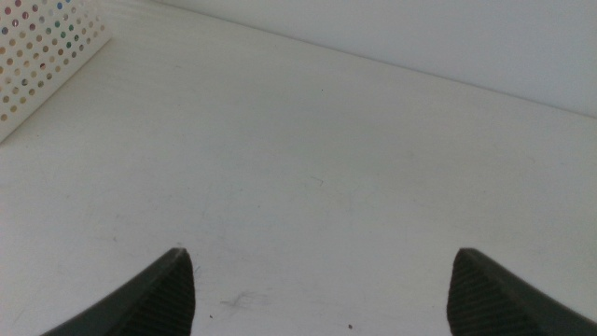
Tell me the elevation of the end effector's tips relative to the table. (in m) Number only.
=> 0.275
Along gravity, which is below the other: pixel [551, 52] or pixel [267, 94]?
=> pixel [267, 94]
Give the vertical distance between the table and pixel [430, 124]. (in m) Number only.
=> 0.000
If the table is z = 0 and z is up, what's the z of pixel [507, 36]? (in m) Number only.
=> 0.087
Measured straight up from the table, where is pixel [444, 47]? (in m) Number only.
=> 0.049
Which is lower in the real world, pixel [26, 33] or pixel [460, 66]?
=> pixel [460, 66]
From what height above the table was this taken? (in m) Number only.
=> 0.389
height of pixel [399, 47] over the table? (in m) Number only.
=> 0.031
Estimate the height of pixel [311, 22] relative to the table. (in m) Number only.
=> 0.030
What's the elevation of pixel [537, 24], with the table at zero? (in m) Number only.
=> 0.109
